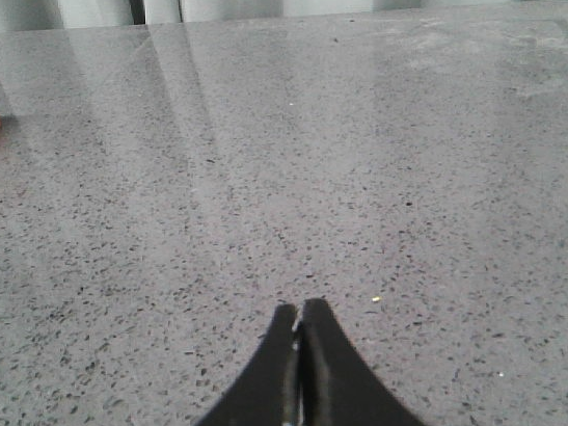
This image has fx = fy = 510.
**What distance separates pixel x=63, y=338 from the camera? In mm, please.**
It's roughly 205 mm from the lens.

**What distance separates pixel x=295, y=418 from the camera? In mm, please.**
It's roughly 74 mm from the lens.

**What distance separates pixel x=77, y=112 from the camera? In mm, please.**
It's roughly 402 mm from the lens.

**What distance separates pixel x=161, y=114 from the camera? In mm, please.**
It's roughly 388 mm from the lens.

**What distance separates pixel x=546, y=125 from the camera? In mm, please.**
It's roughly 322 mm from the lens.

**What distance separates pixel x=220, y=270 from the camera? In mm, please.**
It's roughly 230 mm from the lens.

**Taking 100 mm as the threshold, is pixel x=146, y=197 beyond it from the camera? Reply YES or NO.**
YES.

